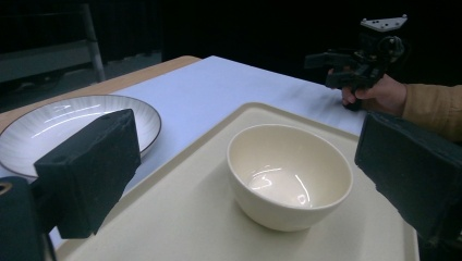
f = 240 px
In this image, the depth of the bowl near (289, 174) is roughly 28.8 centimeters.
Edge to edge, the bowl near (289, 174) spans 11.3 centimeters.
